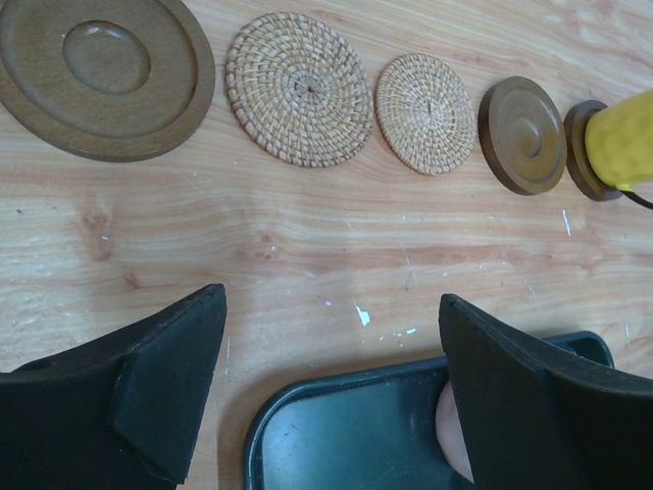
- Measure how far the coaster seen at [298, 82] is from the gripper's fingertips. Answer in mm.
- 173 mm
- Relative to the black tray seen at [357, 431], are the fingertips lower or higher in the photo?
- higher
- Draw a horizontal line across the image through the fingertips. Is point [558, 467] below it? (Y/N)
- Y
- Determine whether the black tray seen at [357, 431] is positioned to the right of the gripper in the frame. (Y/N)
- Y
